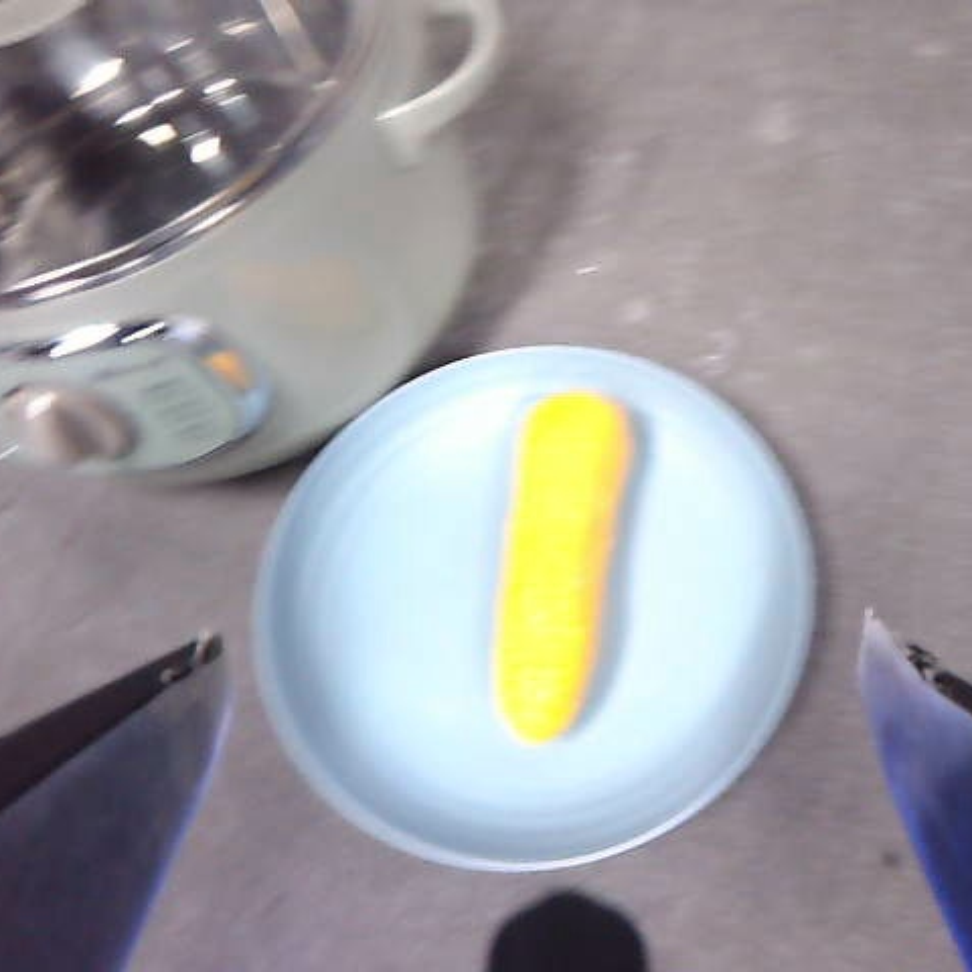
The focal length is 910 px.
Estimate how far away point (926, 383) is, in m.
0.363
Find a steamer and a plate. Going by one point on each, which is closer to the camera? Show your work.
Steamer: at (195, 244), depth ≈ 28.7 cm
Plate: at (719, 610), depth ≈ 33.0 cm
Compare the depths: 28.7 < 33.0
Closer to the camera: steamer
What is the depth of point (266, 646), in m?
0.332
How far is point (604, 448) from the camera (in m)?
0.333
